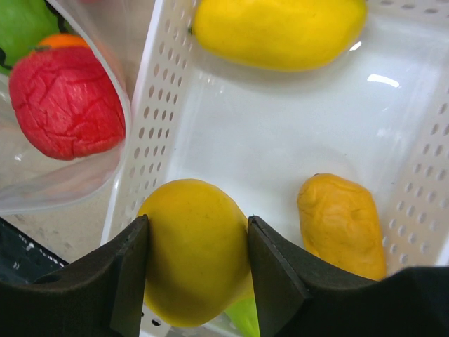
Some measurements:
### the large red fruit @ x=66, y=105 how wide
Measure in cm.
5.4 cm

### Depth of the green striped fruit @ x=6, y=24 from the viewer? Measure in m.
0.229 m

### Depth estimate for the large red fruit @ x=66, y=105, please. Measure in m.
0.159 m

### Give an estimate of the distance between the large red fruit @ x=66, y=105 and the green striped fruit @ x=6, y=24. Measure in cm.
13.0 cm

